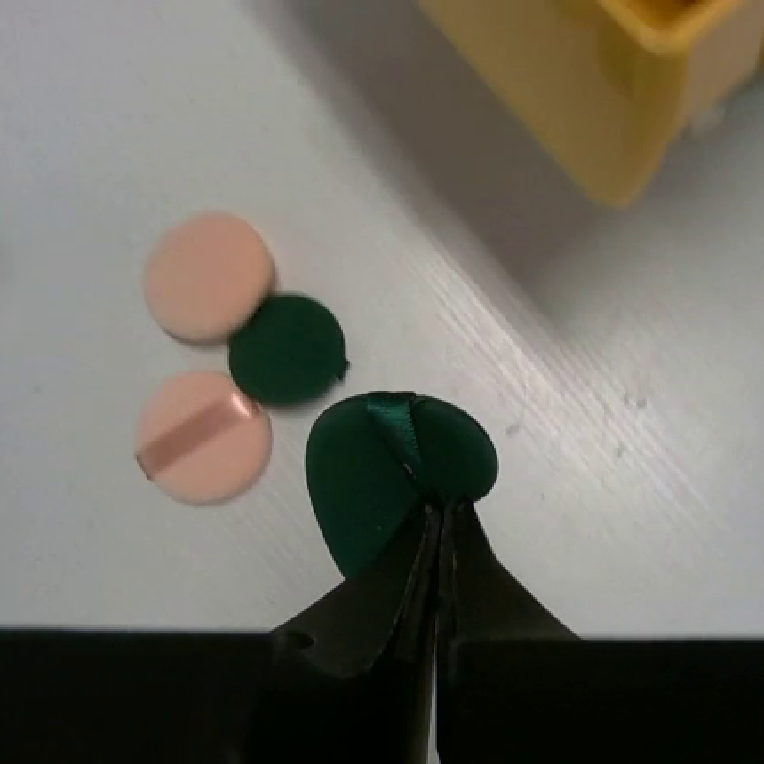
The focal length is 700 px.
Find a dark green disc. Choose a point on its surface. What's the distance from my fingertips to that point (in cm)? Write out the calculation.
Where the fingertips would meet: pixel (445, 514), depth ≈ 14.9 cm
Dark green disc: pixel (285, 350), depth ≈ 30.5 cm
Forward = object depth − fingertip depth = 30.5 − 14.9 = 15.6 cm
Right of the fingertips ≈ -7.7 cm
Down from the fingertips ≈ -5.4 cm
Total distance = √(forward² + right² + down²) = √(15.6² + (-7.7)² + (-5.4)²) = 18.2 cm
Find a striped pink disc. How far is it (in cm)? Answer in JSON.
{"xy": [199, 436], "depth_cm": 30.3}
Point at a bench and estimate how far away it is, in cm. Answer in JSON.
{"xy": [15, 143], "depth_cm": 32.9}
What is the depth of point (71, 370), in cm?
31.8
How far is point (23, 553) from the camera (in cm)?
31.3
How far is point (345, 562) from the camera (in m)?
0.167
